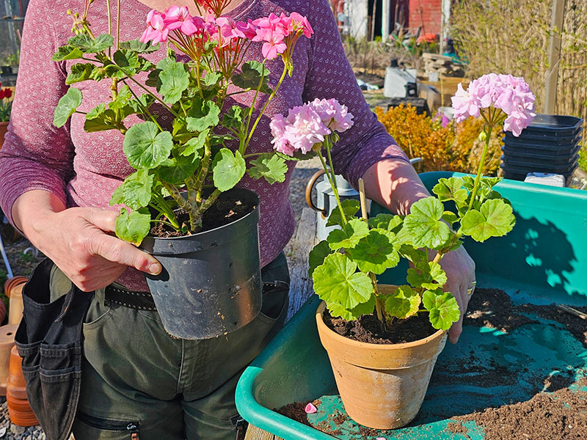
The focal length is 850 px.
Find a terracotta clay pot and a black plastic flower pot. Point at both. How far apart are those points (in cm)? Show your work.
Terracotta clay pot: pixel (380, 375), depth ≈ 99.5 cm
Black plastic flower pot: pixel (210, 276), depth ≈ 97.8 cm
Difference in the image plane ≈ 23.1 cm
Depth difference = 99.5 - 97.8 = 1.7 cm
Total distance = √(difference in the image plane² + depth difference²) = √(23.1² + 1.7²) = 23.2 cm
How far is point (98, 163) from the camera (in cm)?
111.2
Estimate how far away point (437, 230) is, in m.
0.972
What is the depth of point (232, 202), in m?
1.056
